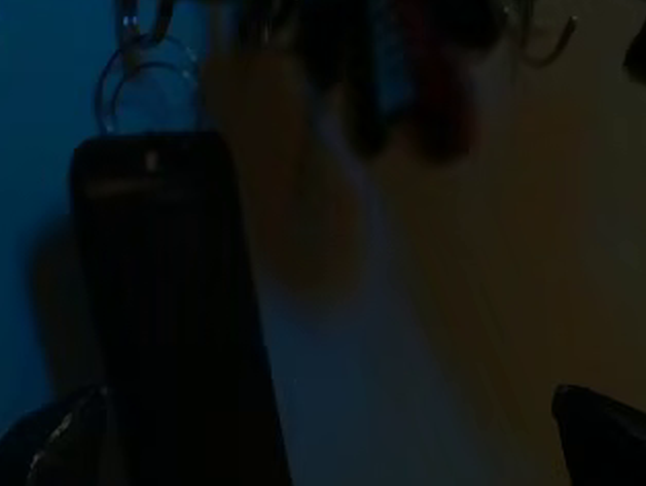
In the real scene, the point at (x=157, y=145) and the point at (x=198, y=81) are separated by 3.8 centimetres, point to point.
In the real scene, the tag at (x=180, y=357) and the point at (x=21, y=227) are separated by 4.0 centimetres, point to point.
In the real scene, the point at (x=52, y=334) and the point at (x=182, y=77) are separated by 6.6 centimetres, point to point.
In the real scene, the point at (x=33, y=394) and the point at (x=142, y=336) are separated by 2.4 centimetres, point to point.
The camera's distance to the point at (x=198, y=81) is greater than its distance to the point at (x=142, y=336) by 3.7 centimetres.
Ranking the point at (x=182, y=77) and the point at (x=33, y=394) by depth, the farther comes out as the point at (x=182, y=77).
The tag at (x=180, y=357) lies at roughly 16.4 centimetres from the camera.
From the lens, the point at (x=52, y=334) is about 15.8 centimetres away.
